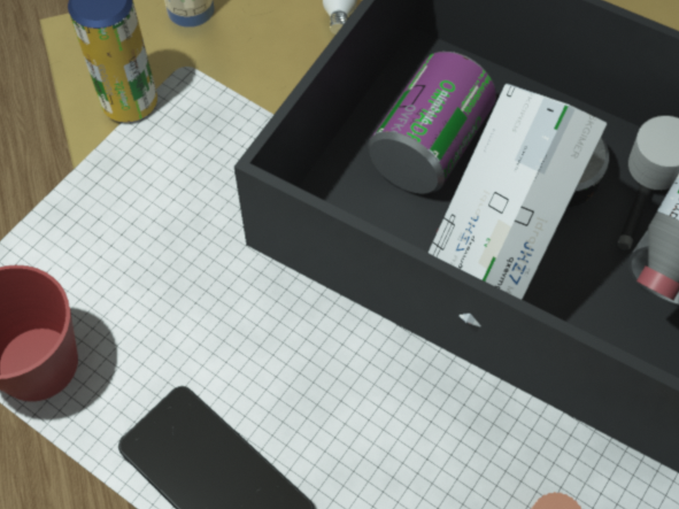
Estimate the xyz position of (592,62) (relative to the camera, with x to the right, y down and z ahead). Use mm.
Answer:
(227, -172, 834)

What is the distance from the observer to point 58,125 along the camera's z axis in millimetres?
1726

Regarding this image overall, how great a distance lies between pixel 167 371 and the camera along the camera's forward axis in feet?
2.448

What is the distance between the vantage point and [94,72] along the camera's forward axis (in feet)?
2.647

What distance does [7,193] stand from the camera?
165.3 cm

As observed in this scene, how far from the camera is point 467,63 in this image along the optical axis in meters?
0.805

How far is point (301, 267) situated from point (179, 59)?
26.9 centimetres

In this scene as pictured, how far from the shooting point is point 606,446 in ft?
2.360

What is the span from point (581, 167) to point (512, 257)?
3.23 inches

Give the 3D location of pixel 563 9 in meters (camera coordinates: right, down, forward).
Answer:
(0.193, -0.211, 0.803)

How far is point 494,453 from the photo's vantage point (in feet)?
2.349

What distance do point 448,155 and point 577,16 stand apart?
0.550 ft

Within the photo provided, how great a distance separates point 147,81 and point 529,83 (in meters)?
0.358

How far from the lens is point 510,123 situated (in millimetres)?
710

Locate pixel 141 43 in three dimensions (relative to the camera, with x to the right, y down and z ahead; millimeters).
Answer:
(-171, -182, 802)

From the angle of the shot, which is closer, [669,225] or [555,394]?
[669,225]

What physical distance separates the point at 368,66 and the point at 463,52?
0.375 feet

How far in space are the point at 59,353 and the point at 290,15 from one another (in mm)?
435

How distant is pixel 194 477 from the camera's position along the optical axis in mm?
696
